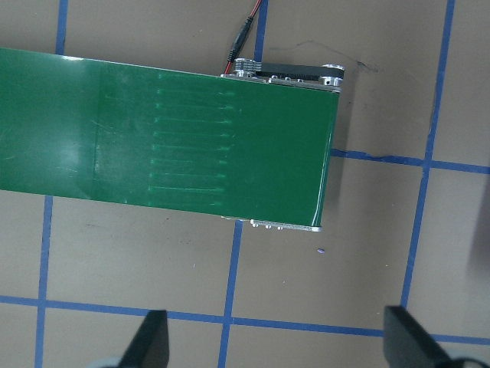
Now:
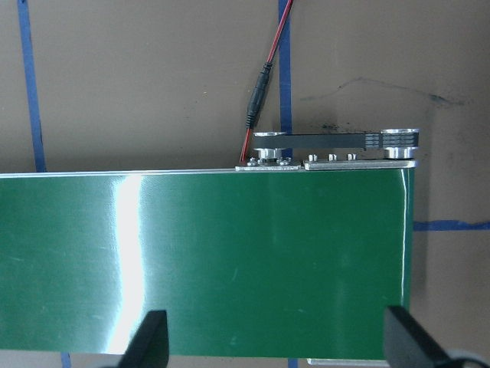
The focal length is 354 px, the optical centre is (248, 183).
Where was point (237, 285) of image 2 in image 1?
[209, 159]
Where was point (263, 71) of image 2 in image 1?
[246, 22]
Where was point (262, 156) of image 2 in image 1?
[239, 75]
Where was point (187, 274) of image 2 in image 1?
[174, 147]
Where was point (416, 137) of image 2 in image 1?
[342, 73]
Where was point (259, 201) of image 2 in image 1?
[234, 100]
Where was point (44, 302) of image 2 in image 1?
[54, 156]
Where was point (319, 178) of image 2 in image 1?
[277, 89]
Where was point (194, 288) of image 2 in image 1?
[177, 158]
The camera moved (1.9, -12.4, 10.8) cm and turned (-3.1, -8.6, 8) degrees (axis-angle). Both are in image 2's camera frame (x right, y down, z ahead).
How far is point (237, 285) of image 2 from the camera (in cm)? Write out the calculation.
Match in image 1: (209, 159)
Lens distortion: small
Corrected for the turn = (209, 159) rotated by (3.1, 8.6, -8) degrees = (258, 142)
Parallax in y = 142 - 285 = -143 px
Pixels from centre = 142 - 183 = -41 px
Depth = (focal length * move down - pixels from centre * move ahead) / parallax = (354 * (-12.4) - (-41) * 10.8) / (-143) = (-4389.6 - (-442.8)) / (-143) = -3946.8 / (-143) = 27.6 cm
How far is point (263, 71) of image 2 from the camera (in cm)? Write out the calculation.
Match in image 1: (246, 22)
Lens distortion: small
Corrected for the turn = (246, 22) rotated by (3.1, 8.6, -8) degrees = (275, -5)
Parallax in y = -5 - 71 = -76 px
Pixels from centre = -5 - 183 = -188 px
Depth = (focal length * move down - pixels from centre * move ahead) / parallax = (354 * (-12.4) - (-188) * 10.8) / (-76) = (-4389.6 - (-2030.4)) / (-76) = -2359.2 / (-76) = 31.0 cm
